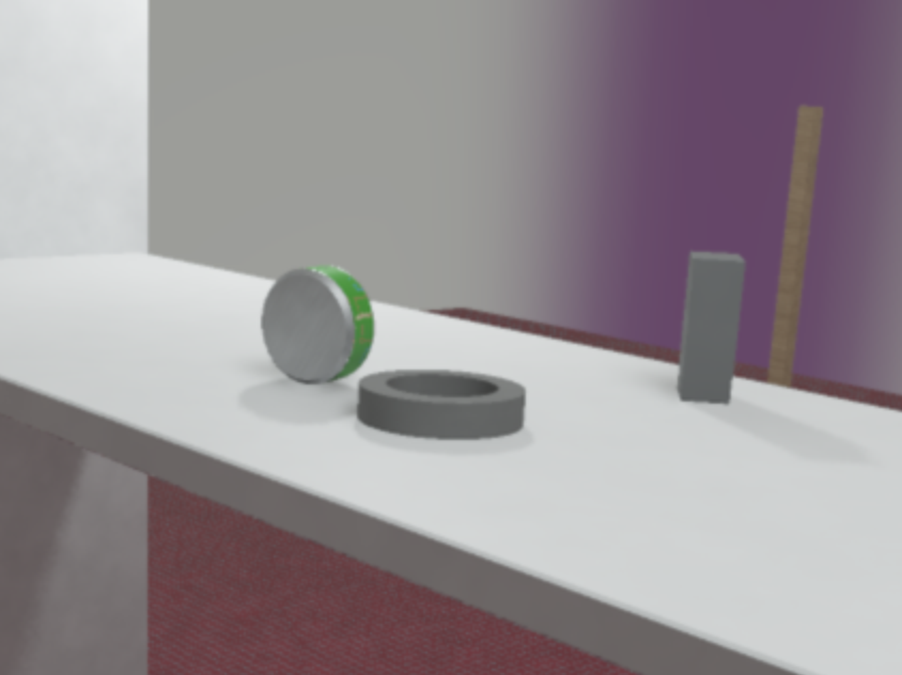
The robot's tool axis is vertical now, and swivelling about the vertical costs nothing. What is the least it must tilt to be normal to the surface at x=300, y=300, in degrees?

90

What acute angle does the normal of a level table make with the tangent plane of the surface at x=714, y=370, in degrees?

0

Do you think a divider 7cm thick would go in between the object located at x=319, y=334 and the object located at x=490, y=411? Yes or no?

no

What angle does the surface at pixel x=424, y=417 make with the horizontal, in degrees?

90

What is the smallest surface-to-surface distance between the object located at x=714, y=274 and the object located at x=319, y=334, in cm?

23

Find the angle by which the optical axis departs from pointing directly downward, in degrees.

81

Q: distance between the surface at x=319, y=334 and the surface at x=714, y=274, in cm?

29

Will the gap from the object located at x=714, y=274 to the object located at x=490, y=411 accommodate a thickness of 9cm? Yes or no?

yes

